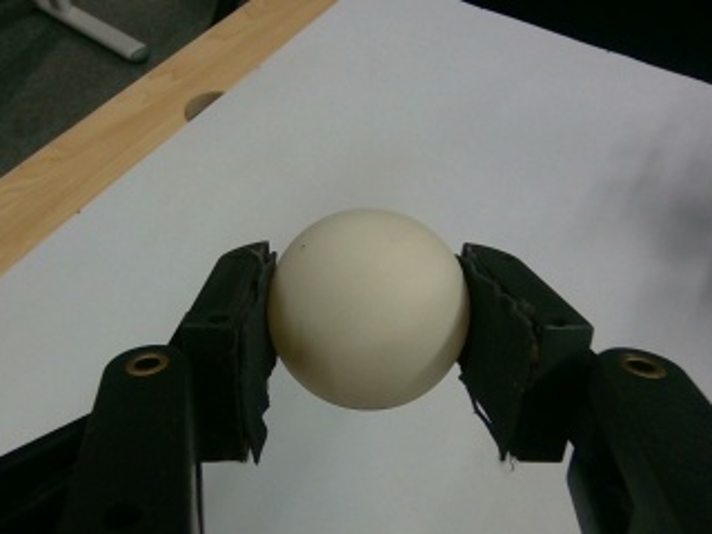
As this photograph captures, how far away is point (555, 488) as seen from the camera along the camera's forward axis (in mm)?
251

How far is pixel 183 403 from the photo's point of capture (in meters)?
0.062

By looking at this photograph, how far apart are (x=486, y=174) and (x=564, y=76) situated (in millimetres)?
147

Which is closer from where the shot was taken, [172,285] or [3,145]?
[172,285]

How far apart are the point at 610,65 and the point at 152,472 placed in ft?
1.679

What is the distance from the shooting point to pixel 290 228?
1.078 ft

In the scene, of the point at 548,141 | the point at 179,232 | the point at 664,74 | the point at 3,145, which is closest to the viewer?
the point at 179,232

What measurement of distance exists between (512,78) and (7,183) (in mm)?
428

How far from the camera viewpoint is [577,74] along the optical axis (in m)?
0.440

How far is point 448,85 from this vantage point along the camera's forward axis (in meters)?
0.422

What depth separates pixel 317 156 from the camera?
14.42 inches

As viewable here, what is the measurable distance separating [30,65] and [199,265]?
4.952ft

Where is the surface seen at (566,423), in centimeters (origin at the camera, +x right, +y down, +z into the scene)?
(3.3, 2.5, 7.9)

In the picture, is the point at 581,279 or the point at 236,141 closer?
the point at 581,279

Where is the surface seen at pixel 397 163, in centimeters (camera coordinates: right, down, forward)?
(3.0, -7.8, 36.7)

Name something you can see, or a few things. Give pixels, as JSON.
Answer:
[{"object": "cream-white ball", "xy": [368, 308]}]

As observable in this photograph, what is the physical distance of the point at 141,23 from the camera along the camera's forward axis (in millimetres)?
1514

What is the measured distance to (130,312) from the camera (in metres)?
0.285
